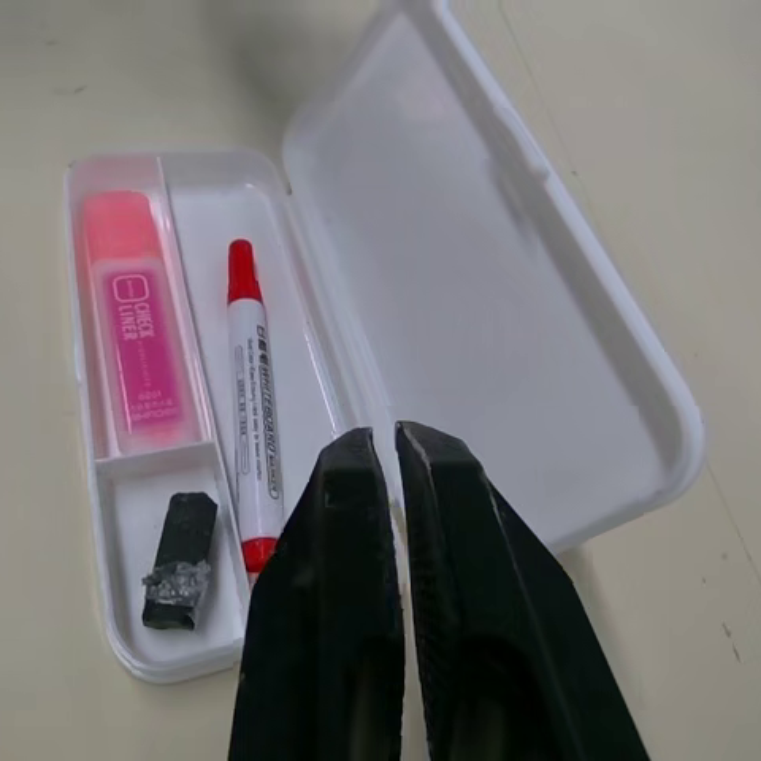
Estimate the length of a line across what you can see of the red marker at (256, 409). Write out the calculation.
True span ≈ 1.3 cm
Opposite edges: (235, 411), (274, 409)
Span in pixels = √((274 − 235)² + (411 − 409)²) = 39 px
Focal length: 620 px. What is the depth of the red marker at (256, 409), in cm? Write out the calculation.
Distance from the camera = focal length × true span / span in pixels = 620 × 1.3 / 39 = 20.7 cm
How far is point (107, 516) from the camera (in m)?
0.188
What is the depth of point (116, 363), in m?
0.208
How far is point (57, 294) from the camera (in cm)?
22.7
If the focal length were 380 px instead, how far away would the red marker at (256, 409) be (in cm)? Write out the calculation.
Distance from the camera = focal length × true span / span in pixels = 380 × 1.3 / 39 = 12.7 cm
